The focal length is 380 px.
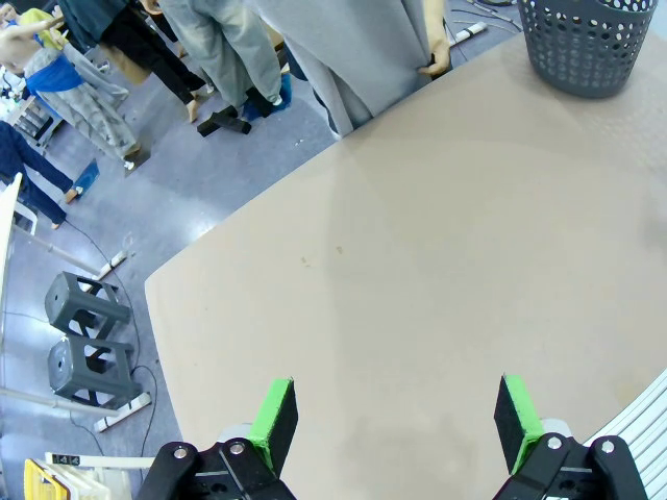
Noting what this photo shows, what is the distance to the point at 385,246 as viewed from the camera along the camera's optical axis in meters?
0.51

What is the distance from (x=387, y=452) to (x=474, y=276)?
0.789 ft

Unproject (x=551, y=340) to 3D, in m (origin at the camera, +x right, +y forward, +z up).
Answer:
(0.259, 0.385, -0.099)

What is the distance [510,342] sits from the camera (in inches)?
15.86

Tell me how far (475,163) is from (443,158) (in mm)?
49

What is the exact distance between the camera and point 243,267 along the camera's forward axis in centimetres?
58.8

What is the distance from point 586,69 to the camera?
0.42m

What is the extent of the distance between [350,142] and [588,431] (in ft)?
1.79

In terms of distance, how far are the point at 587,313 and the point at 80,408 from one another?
1.58 m

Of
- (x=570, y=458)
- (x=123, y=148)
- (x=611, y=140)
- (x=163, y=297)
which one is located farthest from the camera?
(x=123, y=148)

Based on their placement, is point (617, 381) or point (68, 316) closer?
point (617, 381)

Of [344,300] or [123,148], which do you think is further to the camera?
[123,148]

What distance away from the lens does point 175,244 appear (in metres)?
1.70

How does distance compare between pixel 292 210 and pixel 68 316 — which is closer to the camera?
pixel 292 210

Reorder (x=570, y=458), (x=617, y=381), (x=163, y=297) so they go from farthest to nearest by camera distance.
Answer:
(x=163, y=297)
(x=617, y=381)
(x=570, y=458)

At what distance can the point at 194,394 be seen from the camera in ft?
1.73

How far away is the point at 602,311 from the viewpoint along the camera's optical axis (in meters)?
0.37

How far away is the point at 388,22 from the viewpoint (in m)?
0.48

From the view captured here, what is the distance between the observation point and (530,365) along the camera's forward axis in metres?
0.38

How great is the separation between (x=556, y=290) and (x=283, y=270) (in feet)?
1.24

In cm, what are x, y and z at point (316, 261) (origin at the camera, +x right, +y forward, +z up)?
(-2.3, 54.1, -0.9)

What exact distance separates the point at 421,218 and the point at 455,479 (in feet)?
1.11

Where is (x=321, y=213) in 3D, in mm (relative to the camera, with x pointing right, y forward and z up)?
(-16, 572, 65)
